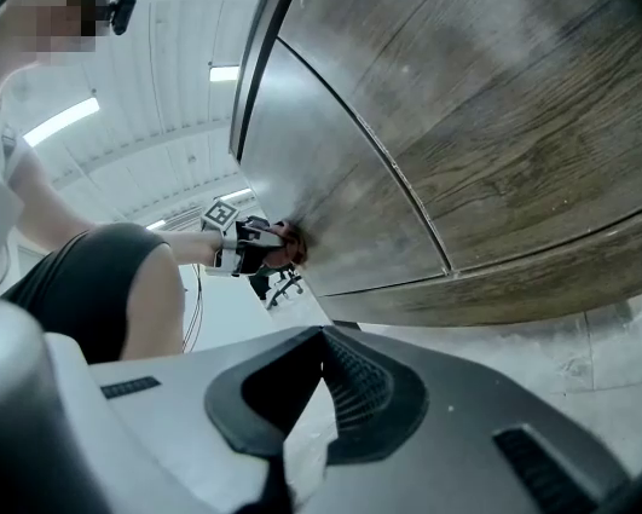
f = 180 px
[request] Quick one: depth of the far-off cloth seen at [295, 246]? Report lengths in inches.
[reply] 16.4 inches.
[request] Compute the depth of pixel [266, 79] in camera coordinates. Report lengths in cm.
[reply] 24.7 centimeters.
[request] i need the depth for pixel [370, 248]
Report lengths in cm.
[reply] 28.0 centimeters.
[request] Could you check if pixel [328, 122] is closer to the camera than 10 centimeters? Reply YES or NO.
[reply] NO.
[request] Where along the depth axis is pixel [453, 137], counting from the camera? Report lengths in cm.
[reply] 12.5 centimeters.
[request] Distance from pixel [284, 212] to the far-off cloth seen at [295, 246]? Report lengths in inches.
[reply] 3.4 inches.
